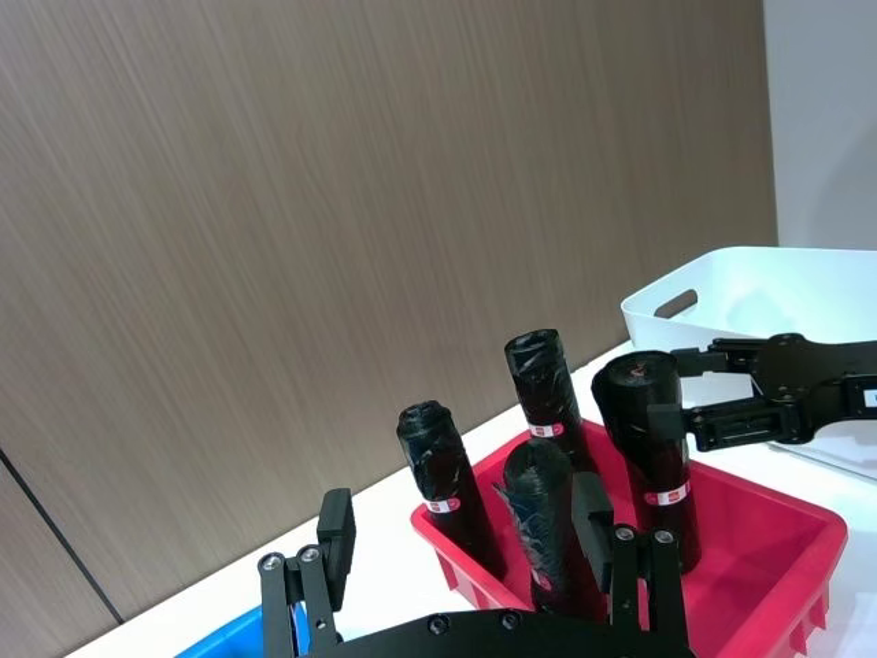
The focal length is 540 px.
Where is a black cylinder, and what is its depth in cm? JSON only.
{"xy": [428, 435], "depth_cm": 37.7}
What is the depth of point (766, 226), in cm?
83.9
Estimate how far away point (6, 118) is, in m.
0.410
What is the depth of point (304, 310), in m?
0.540
